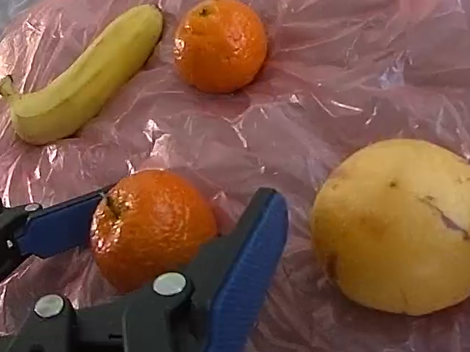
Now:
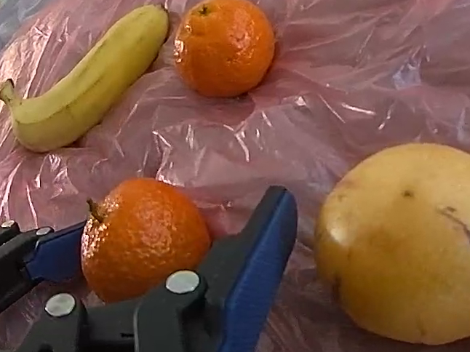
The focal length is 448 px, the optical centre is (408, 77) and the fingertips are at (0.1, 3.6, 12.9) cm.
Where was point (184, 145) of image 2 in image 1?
[182, 133]
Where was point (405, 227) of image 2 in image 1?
[391, 213]
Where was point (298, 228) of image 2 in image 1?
[291, 220]
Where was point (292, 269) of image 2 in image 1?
[290, 250]
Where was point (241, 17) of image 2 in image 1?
[238, 19]
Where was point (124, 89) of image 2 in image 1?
[122, 84]
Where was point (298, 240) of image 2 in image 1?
[294, 228]
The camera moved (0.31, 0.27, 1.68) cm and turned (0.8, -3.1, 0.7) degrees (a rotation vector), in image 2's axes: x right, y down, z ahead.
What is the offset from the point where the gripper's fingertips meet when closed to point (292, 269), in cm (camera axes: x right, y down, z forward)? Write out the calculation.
In image 1: (290, 250)
Lens distortion: large, but it has little effect on this depth
With the camera's turn undone = (290, 250) rotated by (-0.8, 3.1, -0.7) degrees = (317, 256)
Parallax in x = 317 - 292 = 25 px
Pixels from centre = 317 - 408 = -91 px
Depth = (focal length * move right - pixels from centre * move ahead) / parallax = (448 * 0.31 - (-91) * 1.68) / 25 = (138.88 - (-152.88)) / 25 = 291.76 / 25 = 11.7 cm
Right of the camera ≈ -3.3 cm
Down from the camera ≈ 5.5 cm
Offset = (right, down, depth) - fingertips = (-3.3, 5.5, 11.7) - (0.1, 3.6, 12.9) = (-3.4, 1.9, -1.2) cm
Between the fingers? maybe
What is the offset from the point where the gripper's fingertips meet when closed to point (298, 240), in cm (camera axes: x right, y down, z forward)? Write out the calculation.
In image 1: (294, 228)
Lens distortion: large, but it has little effect on this depth
With the camera's turn undone = (294, 228) rotated by (-0.8, 3.1, -0.7) degrees = (321, 234)
Parallax in x = 321 - 298 = 23 px
Pixels from centre = 321 - 408 = -87 px
Depth = (focal length * move right - pixels from centre * move ahead) / parallax = (448 * 0.31 - (-87) * 1.68) / 23 = (138.88 - (-146.16)) / 23 = 285.04 / 23 = 12.4 cm
Right of the camera ≈ -3.3 cm
Down from the camera ≈ 4.8 cm
Offset = (right, down, depth) - fingertips = (-3.3, 4.8, 12.4) - (0.1, 3.6, 12.9) = (-3.4, 1.2, -0.5) cm
Between the fingers? maybe
